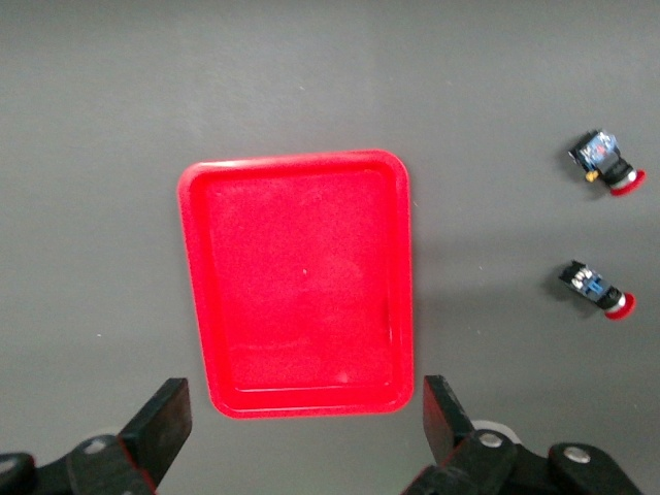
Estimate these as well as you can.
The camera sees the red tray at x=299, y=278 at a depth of 504 mm.
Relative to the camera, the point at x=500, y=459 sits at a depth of 98 mm.
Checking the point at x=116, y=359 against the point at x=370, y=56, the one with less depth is the point at x=370, y=56.
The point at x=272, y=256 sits 497 mm from the camera.
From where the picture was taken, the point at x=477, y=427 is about 545 mm away.
